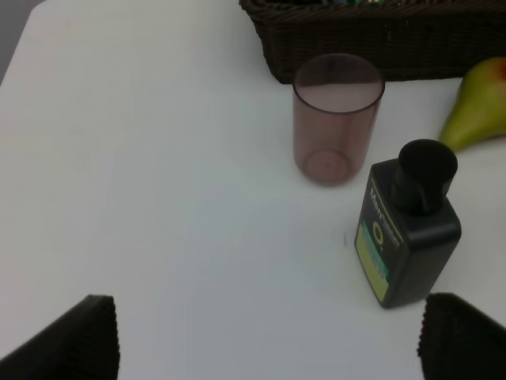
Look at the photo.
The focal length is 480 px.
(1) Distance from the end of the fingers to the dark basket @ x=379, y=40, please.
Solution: 36.1 cm
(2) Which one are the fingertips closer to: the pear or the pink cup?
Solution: the pink cup
